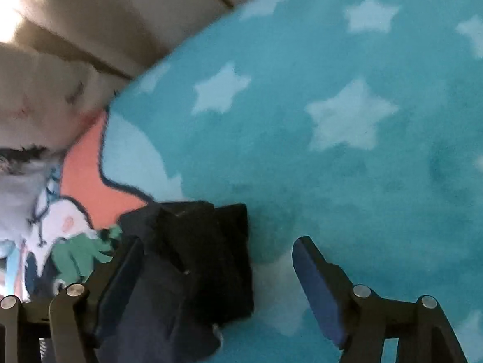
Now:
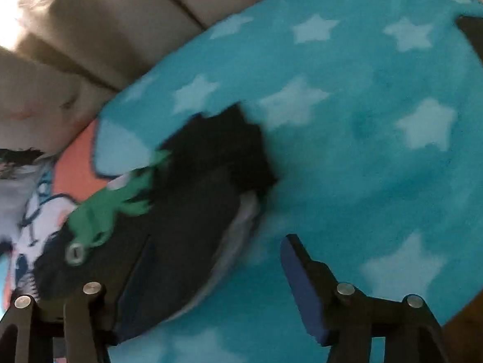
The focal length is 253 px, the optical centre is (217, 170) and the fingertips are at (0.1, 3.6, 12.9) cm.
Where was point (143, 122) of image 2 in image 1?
[158, 121]
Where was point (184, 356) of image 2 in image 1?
out of view
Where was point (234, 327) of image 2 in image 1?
out of view
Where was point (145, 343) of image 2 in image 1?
out of view
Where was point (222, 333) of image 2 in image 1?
out of view
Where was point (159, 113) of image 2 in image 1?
[177, 112]
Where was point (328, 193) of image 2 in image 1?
[395, 258]
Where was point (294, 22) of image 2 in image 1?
[345, 5]
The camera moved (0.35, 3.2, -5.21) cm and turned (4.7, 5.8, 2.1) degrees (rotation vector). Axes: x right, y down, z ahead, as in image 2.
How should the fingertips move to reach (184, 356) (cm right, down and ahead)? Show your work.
In image 1: out of view, so can't triangulate
Depth ~ 16.3 cm
Right of the camera ~ -2.7 cm
Down from the camera ~ 15.0 cm
From the fingertips = (right, down, depth) - fingertips = (-2.7, 15.0, 16.3) - (0.1, 3.6, 12.9) = (-2.8, 11.4, 3.4) cm
Between the fingers? no
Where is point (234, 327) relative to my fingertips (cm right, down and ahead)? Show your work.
In image 1: out of view, so can't triangulate
Depth ~ 15.7 cm
Right of the camera ~ 1.2 cm
Down from the camera ~ 11.3 cm
From the fingertips = (right, down, depth) - fingertips = (1.2, 11.3, 15.7) - (0.1, 3.6, 12.9) = (1.1, 7.7, 2.8) cm
Between the fingers? no
